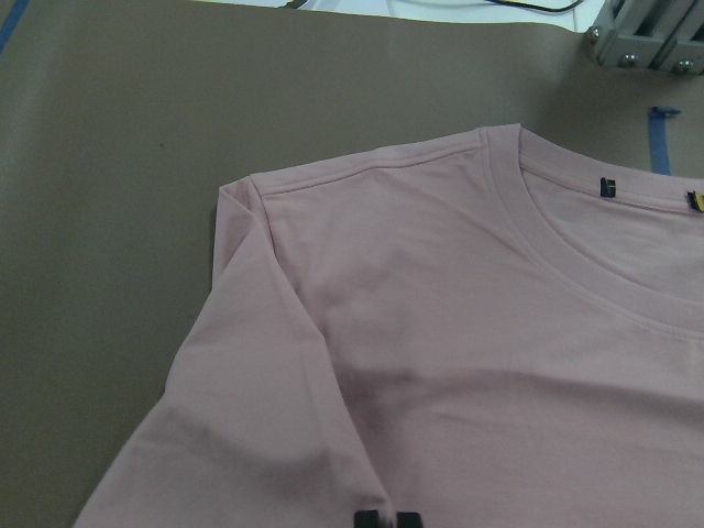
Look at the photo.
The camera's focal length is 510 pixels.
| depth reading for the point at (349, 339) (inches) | 9.5 |
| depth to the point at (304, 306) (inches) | 9.7 |
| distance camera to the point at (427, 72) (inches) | 12.2 |
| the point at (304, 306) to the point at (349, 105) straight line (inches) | 5.0 |
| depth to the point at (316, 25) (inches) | 12.8 |
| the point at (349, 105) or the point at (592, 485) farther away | point at (349, 105) |
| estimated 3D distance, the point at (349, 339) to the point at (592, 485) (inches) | 4.8 |
